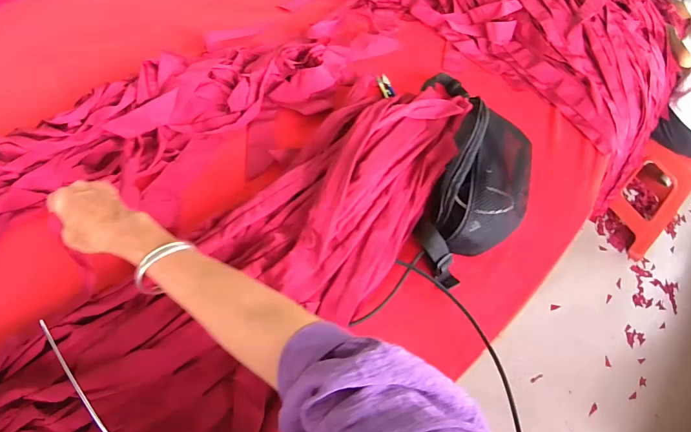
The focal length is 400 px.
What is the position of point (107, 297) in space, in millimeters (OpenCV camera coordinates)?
(-262, 99, 382)

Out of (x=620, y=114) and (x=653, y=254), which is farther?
(x=653, y=254)

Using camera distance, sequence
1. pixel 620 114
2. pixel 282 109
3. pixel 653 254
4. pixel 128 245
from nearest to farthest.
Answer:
pixel 128 245, pixel 282 109, pixel 620 114, pixel 653 254

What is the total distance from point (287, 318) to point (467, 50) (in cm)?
75.9

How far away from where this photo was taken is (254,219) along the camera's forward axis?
1.515 ft

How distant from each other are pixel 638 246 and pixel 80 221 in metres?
1.968

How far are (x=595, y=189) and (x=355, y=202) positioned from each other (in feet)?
1.516

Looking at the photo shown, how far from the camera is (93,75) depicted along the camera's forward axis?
56.6 cm

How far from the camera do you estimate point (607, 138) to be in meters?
0.682

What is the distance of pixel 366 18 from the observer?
2.777 ft

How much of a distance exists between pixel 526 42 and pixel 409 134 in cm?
48.9

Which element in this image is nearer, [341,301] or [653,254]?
[341,301]

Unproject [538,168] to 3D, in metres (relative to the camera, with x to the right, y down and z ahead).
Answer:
(0.337, -0.074, 0.630)

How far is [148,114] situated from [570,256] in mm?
1533

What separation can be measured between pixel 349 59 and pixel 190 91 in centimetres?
31.3

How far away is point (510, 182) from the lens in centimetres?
55.4

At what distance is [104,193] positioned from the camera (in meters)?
0.328

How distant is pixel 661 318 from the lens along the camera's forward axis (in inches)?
49.64

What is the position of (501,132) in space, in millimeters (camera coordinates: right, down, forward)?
(239, -121, 564)

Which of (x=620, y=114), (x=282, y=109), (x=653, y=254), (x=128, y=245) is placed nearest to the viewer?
(x=128, y=245)

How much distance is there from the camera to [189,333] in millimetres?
368

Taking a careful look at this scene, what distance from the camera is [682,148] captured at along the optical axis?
1124mm

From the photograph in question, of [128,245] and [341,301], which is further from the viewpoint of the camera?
[341,301]
